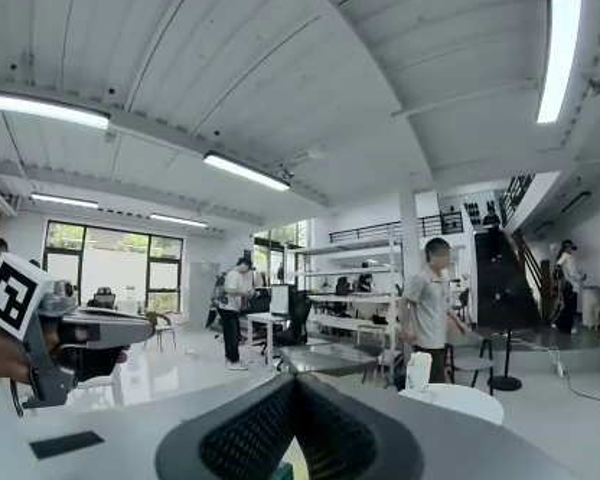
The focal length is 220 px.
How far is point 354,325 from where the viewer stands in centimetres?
312.1

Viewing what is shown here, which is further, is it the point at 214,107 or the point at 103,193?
the point at 103,193

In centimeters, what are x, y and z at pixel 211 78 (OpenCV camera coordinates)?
(-76.8, -146.2, 168.8)

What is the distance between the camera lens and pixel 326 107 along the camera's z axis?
210.6 centimetres

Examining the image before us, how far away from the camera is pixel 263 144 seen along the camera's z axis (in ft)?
8.991

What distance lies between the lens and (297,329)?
288.2 cm

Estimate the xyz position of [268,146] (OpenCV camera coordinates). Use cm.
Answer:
(-39.4, -122.2, 277.2)

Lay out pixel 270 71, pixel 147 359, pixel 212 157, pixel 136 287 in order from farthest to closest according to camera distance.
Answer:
pixel 136 287 → pixel 147 359 → pixel 212 157 → pixel 270 71

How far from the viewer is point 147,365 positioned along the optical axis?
2737mm

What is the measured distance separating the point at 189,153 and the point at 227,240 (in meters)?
3.894

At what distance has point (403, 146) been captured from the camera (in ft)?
8.680

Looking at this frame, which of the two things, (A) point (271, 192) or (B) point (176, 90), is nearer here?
(B) point (176, 90)

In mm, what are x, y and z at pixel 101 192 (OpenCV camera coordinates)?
(-3513, -961, 3123)

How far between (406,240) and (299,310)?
6.333 ft

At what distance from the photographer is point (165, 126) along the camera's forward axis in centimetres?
216.8

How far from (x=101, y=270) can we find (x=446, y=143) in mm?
7549

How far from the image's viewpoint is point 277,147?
280.4cm

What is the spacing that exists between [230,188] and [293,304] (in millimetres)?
2418

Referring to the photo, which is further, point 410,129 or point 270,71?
point 410,129

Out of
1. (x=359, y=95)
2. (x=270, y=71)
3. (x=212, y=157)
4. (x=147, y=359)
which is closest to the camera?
(x=270, y=71)

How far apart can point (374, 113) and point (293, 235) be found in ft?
14.189

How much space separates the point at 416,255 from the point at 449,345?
1535 millimetres

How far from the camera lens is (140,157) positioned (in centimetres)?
270.7
